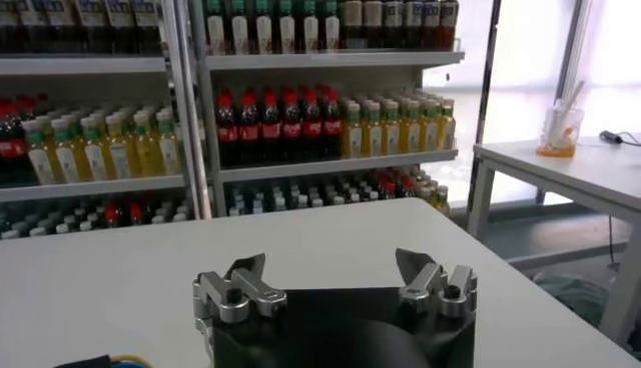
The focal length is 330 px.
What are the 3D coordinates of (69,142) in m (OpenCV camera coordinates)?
(-0.782, -0.133, 0.998)

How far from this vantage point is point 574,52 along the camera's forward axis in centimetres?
198.1

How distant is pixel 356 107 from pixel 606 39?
202.0 centimetres

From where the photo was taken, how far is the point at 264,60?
103.0 cm

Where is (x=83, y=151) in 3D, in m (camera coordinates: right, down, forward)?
(-0.753, -0.107, 1.018)

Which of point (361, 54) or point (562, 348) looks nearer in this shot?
point (562, 348)

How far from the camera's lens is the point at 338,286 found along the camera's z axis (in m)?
0.42

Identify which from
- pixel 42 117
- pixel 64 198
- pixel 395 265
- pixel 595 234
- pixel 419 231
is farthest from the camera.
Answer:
pixel 595 234

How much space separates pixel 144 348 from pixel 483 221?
1113 millimetres

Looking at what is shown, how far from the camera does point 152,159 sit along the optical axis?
3.473 ft

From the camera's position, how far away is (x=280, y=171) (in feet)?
3.70

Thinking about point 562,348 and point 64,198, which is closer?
point 562,348

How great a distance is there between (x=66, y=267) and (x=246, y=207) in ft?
2.58

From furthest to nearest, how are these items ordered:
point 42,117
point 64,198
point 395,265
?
point 64,198 → point 42,117 → point 395,265

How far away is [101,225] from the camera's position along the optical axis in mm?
1111

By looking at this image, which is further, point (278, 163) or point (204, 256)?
point (278, 163)

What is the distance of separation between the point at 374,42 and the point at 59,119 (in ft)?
3.39

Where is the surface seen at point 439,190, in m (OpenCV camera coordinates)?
(0.459, 0.019, 1.305)

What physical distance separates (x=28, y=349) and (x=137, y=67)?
85.6cm

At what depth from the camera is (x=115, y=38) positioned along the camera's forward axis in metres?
0.97

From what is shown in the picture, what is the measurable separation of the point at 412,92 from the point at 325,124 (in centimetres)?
48.3

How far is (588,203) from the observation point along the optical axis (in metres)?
0.76

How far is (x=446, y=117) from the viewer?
1.23m
